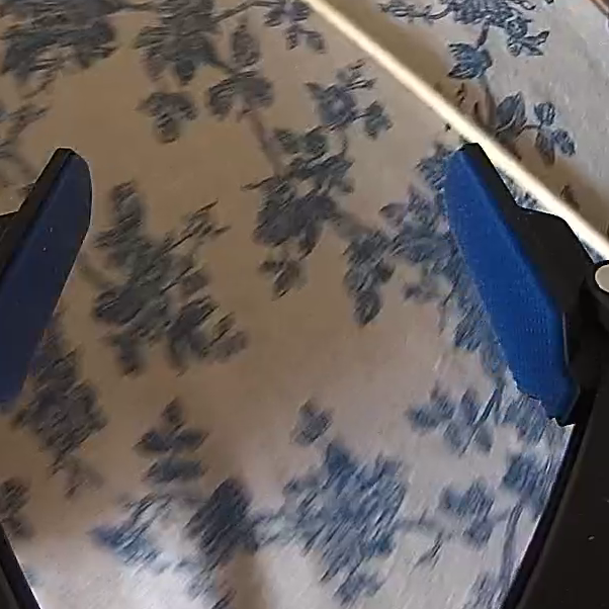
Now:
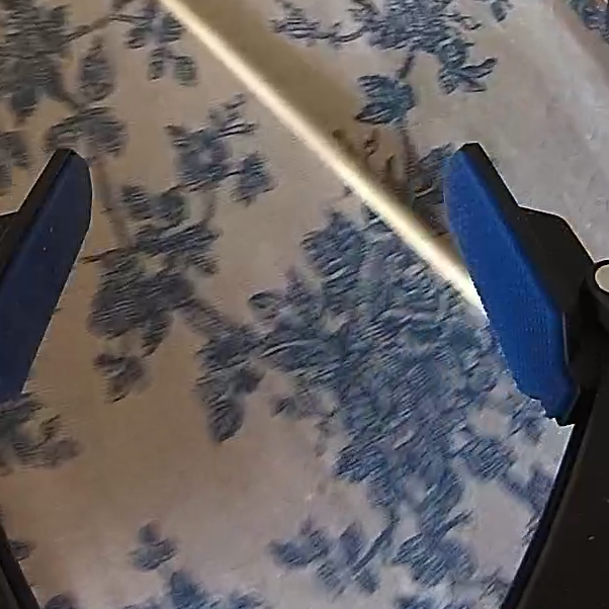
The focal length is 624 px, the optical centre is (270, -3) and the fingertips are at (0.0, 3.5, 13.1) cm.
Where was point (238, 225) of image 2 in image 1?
[367, 154]
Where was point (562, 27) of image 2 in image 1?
[597, 9]
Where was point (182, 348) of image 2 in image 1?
[331, 250]
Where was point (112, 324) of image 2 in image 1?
[274, 235]
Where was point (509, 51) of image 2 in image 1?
[558, 25]
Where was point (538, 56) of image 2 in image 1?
[581, 29]
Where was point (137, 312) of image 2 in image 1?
[293, 224]
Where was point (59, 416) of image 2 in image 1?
[230, 315]
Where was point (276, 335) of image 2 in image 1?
[402, 236]
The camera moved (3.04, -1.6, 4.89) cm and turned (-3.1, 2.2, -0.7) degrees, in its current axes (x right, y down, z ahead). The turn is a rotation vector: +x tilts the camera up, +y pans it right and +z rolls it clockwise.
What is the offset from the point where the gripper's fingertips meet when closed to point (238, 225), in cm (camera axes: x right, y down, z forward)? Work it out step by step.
Same point in image 1: (367, 154)
Lens distortion: small
Corrected for the turn = (367, 154) rotated by (3.1, -2.2, 0.7) degrees = (340, 119)
Disparity in y = 119 - 225 = -106 px
Pixels from centre = 119 - (-3) = 122 px
Depth = (focal length * move down - pixels from centre * move ahead) / disparity = (624 * (-1.6) - 122 * 4.89) / (-106) = (-998.4 - 596.58) / (-106) = -1594.98 / (-106) = 15.0 cm
Right of the camera ~ -0.8 cm
Down from the camera ~ 5.8 cm
From the fingertips = (right, down, depth) - fingertips = (-0.8, 5.8, 15.0) - (0.0, 3.5, 13.1) = (-0.8, 2.3, 1.9) cm
Is that point where the fingertips would close? no
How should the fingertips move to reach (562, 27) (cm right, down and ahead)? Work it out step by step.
Same point in image 1: (597, 9)
Lens distortion: large, but it mostly cancels out here
Corrected for the turn = (597, 9) rotated by (3.1, -2.2, 0.7) degrees = (567, -21)
Disparity in y = -21 - 27 = -48 px
Pixels from centre = -21 - (-3) = -18 px
Depth = (focal length * move down - pixels from centre * move ahead) / disparity = (624 * (-1.6) - (-18) * 4.89) / (-48) = (-998.4 - (-88.02)) / (-48) = -910.38 / (-48) = 19.0 cm
Right of the camera ~ 9.7 cm
Down from the camera ~ 1.0 cm
From the fingertips = (right, down, depth) - fingertips = (9.7, 1.0, 19.0) - (0.0, 3.5, 13.1) = (9.7, -2.5, 5.9) cm
Is that point where the fingertips would close? no
